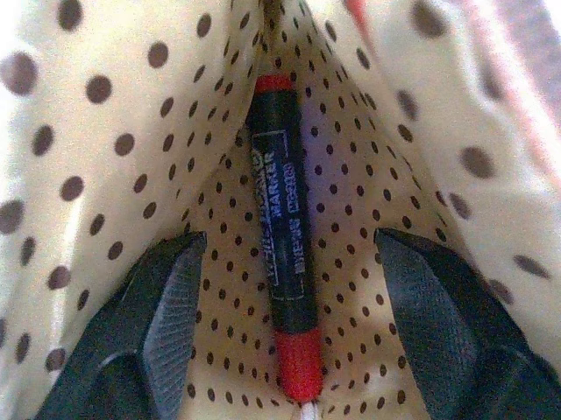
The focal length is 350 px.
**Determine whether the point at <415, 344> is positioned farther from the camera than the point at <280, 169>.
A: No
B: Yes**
A

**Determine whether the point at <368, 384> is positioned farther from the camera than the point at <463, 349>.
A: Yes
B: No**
A

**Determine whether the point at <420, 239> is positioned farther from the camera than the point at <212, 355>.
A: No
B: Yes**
A

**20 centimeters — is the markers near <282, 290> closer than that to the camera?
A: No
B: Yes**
B

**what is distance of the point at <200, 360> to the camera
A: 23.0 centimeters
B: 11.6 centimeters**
B

